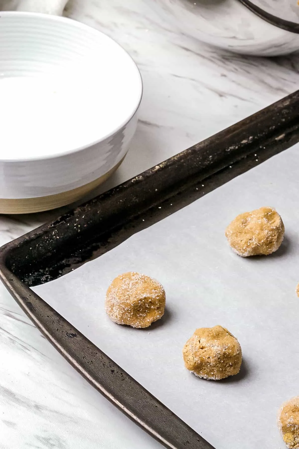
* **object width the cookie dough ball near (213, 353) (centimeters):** 3.8
